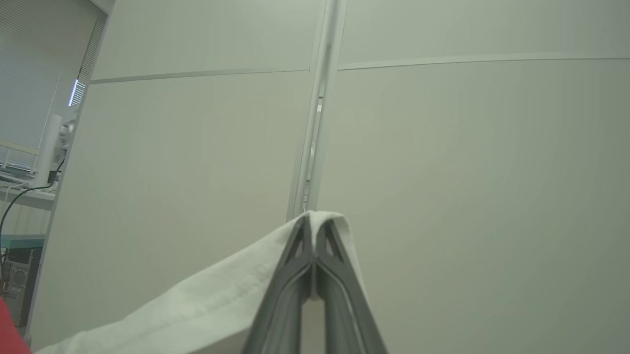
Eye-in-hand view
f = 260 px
What is the true 3D distance from the surface at x=516, y=322 to the surface at x=443, y=150, in metres?
0.32
Estimate the camera's range to the surface at x=594, y=340. Answer in metres.
0.40
Okay, the surface at x=125, y=64 versus the surface at x=412, y=134: which one's closer to the camera?
surface at x=412, y=134
How far away from the viewer does the surface at x=516, y=322 sit, in metres?
0.44
Can you tell if the surface at x=443, y=150 is more than 1 meter away from the camera? (Y/N)
N
